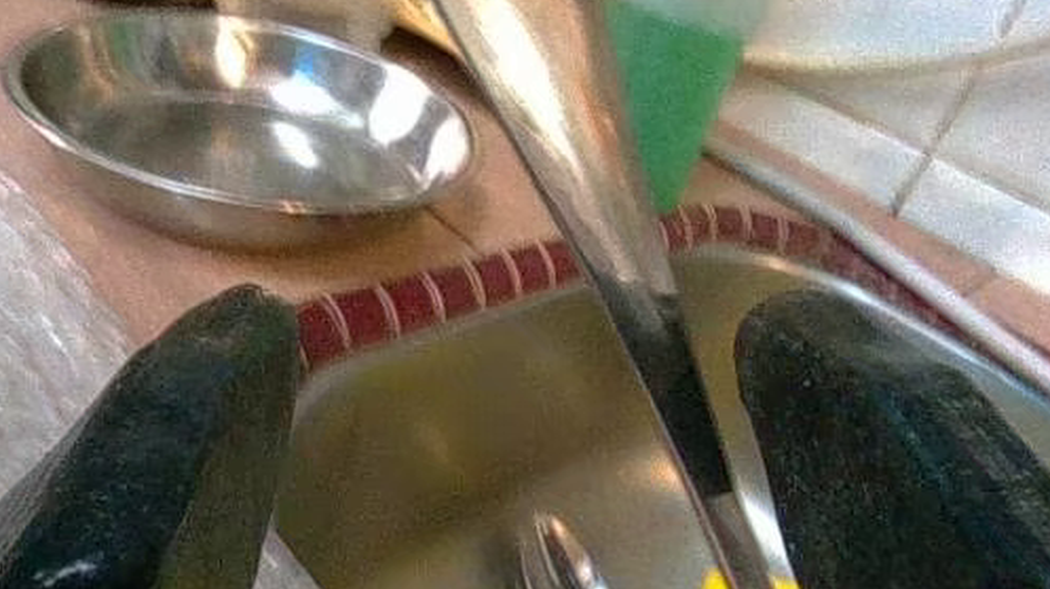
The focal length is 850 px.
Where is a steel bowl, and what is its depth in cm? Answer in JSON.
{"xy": [263, 136], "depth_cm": 33.9}
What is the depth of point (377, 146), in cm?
34.0
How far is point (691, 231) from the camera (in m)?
0.386
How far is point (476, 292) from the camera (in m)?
0.297
